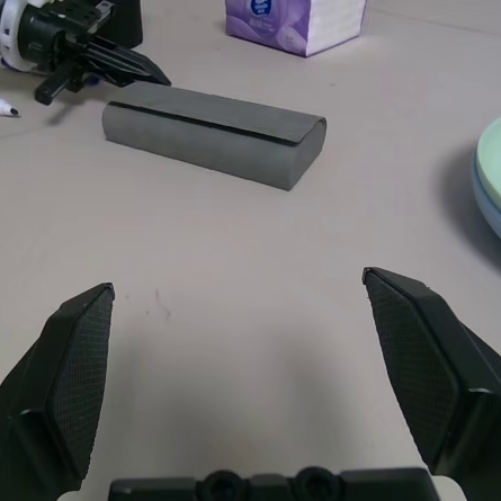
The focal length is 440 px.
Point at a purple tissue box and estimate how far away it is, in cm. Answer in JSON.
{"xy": [300, 27], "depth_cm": 43.5}
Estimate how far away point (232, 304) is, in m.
0.224
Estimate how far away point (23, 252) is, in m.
0.261
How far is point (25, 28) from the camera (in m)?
0.350
